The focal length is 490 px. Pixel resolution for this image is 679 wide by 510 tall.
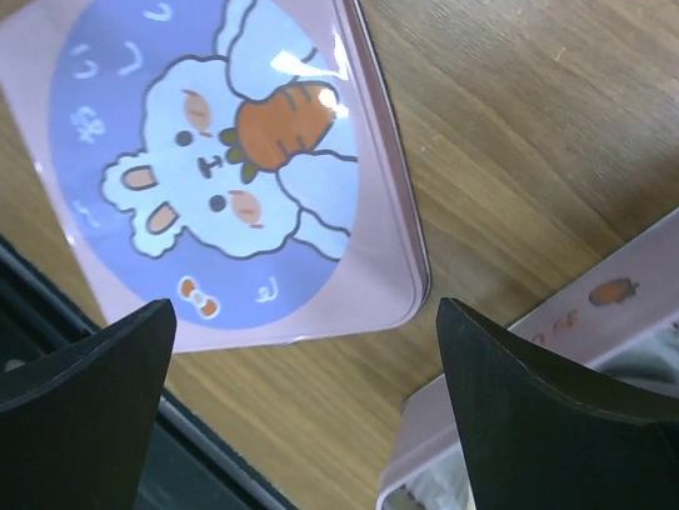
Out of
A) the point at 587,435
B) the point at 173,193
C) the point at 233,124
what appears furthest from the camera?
the point at 173,193

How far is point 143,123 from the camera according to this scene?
0.22m

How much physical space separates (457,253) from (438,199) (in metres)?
0.02

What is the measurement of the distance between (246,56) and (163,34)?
0.04m

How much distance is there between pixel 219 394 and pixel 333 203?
0.471 ft

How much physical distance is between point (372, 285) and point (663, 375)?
11.0 cm

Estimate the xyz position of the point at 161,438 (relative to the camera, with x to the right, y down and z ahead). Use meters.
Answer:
(-0.114, 0.118, 0.313)

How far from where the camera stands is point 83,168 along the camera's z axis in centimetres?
23.8

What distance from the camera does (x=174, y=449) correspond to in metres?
0.31

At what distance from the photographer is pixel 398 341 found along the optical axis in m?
0.23

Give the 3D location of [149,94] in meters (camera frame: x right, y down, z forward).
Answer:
(-0.084, -0.071, 0.212)

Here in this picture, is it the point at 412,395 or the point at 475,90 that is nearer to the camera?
the point at 475,90

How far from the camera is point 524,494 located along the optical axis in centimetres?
8.6

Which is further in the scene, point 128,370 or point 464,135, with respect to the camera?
point 464,135

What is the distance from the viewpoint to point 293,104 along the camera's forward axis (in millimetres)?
191

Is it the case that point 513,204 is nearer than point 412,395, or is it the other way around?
point 513,204

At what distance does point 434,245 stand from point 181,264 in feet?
0.40

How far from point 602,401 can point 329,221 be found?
14.4 cm

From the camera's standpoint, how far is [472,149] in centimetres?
18.6

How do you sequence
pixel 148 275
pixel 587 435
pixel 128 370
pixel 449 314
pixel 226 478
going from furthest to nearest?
pixel 226 478
pixel 148 275
pixel 449 314
pixel 128 370
pixel 587 435

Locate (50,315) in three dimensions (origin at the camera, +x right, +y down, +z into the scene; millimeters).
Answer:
(-190, 40, 315)

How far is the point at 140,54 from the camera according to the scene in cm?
20.6

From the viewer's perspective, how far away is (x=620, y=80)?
16.2cm
